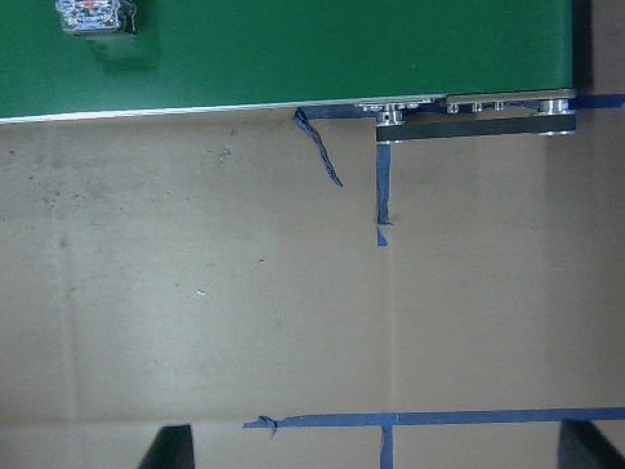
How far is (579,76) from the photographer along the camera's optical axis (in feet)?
1.393

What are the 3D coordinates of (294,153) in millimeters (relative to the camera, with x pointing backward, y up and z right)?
(-443, 60, -13)

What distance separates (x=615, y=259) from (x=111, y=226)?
0.381 meters

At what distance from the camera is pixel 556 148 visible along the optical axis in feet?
1.423

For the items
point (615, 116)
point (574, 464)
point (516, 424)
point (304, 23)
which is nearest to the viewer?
point (574, 464)

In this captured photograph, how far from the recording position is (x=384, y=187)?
0.444 metres

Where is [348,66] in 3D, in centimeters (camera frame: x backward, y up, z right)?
(-36.2, 10.2, 2.2)

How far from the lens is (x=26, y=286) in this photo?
1.541 ft

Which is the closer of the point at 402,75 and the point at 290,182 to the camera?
the point at 402,75

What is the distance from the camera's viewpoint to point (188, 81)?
370 millimetres

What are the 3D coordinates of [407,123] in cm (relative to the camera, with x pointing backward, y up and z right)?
(-38.5, 7.2, 6.2)

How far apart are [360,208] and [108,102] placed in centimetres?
18.9

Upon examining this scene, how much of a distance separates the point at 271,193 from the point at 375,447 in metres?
0.217

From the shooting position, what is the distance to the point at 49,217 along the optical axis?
46.0cm

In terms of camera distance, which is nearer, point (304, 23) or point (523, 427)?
point (304, 23)

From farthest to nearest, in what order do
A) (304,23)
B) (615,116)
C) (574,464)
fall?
1. (615,116)
2. (304,23)
3. (574,464)

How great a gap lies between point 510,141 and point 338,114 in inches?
5.04

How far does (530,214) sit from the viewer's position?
17.43 inches

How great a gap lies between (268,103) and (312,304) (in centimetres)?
16.6

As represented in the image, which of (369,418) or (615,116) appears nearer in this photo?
(615,116)

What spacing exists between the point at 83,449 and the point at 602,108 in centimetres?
47.9

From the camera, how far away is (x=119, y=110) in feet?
1.228

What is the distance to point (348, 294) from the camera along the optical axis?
45.9 centimetres
